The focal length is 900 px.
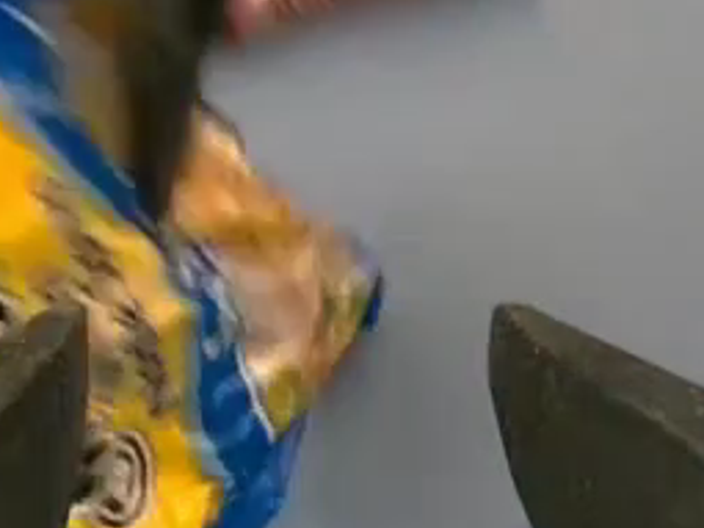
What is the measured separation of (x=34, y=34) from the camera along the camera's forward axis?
0.519 ft

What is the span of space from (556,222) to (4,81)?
0.17 metres

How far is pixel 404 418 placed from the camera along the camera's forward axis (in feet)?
0.79

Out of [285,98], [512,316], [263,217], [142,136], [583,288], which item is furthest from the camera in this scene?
[285,98]

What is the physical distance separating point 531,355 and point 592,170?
19.6 cm

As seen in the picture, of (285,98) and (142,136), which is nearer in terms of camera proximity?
(142,136)

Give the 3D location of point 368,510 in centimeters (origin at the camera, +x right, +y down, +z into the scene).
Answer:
(0.3, 6.0, 22.9)

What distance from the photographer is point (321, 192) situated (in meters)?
0.28

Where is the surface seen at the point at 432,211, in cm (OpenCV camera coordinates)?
(2.3, -1.6, 27.9)

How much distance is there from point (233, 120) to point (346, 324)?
0.10 m

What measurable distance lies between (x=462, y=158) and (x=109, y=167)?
0.495ft

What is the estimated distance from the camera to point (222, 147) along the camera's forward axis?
20.7 centimetres

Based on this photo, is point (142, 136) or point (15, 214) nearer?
point (15, 214)

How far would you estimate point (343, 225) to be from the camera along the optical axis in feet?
0.91

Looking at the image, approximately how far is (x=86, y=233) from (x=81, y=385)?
0.06m

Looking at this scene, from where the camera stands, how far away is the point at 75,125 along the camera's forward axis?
0.16 metres

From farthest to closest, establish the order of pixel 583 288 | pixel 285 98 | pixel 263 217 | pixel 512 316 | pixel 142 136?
pixel 285 98 > pixel 583 288 > pixel 263 217 > pixel 142 136 > pixel 512 316

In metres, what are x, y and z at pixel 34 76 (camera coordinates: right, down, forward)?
(-0.057, -0.034, 0.154)

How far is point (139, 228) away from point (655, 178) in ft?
0.57

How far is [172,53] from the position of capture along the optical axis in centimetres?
16.9

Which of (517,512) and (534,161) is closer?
(517,512)

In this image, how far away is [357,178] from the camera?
0.942ft

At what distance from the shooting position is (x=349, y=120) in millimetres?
301
